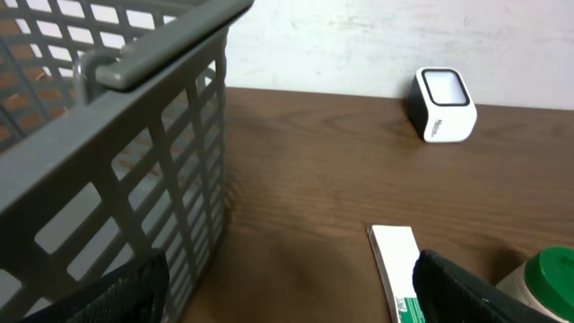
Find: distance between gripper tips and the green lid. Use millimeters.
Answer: About 293 mm
